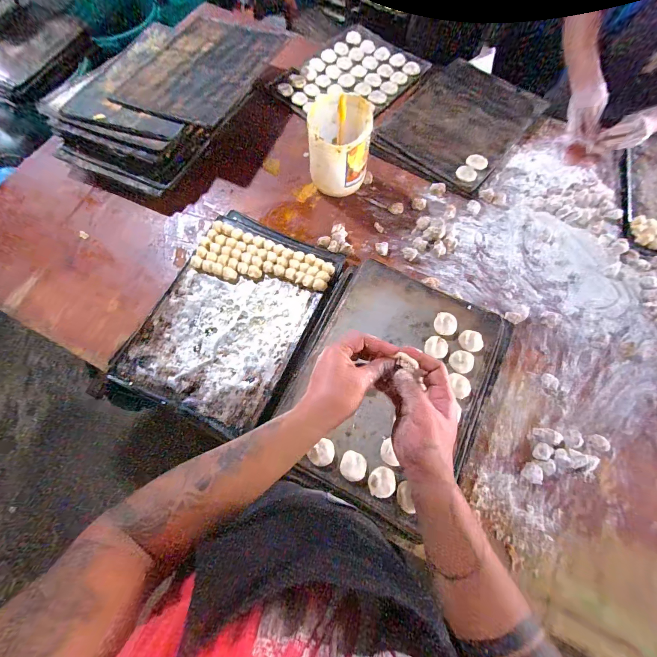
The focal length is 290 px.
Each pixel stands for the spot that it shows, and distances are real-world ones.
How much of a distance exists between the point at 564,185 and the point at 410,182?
15.55 inches

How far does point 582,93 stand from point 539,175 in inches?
8.30

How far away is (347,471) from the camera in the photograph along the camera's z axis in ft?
1.682

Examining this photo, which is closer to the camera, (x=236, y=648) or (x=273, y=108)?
(x=236, y=648)

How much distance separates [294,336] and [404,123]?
0.691m

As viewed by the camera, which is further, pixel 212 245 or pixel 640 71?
pixel 640 71

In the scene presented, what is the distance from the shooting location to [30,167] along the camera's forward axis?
0.788 metres

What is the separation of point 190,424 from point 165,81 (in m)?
0.910

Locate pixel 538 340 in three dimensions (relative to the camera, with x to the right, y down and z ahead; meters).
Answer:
(0.466, 0.027, 0.641)

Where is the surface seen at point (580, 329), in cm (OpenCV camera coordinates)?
(56.6, 0.2, 64.6)

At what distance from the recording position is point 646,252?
0.691 meters

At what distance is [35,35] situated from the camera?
1220 mm

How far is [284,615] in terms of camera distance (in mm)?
207

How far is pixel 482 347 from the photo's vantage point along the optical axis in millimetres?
590

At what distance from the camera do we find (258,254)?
683 mm

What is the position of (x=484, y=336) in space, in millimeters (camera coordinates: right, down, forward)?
(325, 16, 600)

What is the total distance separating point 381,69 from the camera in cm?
88.0

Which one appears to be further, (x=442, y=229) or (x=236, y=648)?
(x=442, y=229)

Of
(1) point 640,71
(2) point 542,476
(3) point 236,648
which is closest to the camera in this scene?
(3) point 236,648

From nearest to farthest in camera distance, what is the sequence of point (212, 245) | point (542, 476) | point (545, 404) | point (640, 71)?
point (542, 476) < point (545, 404) < point (212, 245) < point (640, 71)

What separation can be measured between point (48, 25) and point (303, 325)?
1.836 metres

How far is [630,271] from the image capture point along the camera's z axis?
2.235 feet

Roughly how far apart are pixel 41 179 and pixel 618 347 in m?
1.478
